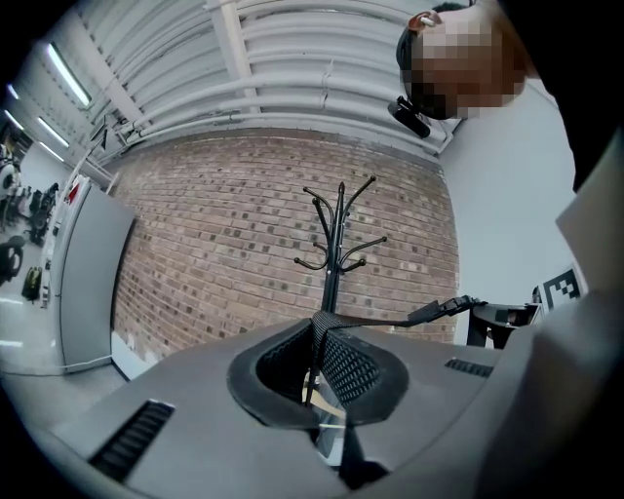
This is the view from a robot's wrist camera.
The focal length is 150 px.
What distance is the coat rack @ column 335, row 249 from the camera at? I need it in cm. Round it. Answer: 50 cm
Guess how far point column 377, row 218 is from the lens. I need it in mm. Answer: 860 mm
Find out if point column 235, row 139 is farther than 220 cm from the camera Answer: No
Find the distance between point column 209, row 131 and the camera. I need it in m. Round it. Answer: 1.13 m
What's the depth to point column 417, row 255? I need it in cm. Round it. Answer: 80 cm
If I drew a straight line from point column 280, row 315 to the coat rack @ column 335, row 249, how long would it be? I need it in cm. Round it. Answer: 47 cm
